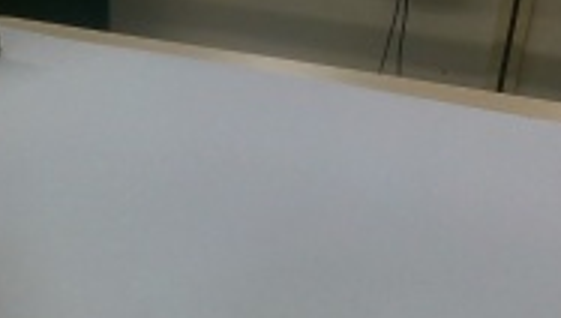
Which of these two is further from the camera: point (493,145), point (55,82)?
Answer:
point (55,82)
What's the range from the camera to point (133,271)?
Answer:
25.9 centimeters
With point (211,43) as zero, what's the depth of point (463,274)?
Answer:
-147.5 centimeters
